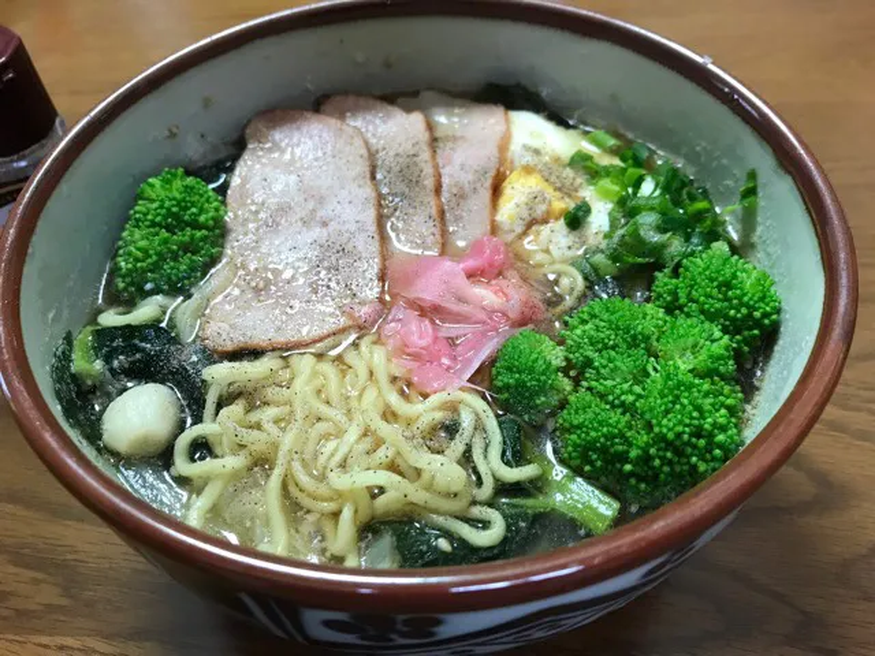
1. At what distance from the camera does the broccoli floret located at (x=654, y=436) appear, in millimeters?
275
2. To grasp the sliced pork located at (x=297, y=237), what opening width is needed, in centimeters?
4
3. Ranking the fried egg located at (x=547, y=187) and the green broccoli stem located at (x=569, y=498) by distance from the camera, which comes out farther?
fried egg
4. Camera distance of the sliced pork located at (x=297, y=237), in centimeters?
33
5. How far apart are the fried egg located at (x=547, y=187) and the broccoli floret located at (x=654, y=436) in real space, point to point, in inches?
3
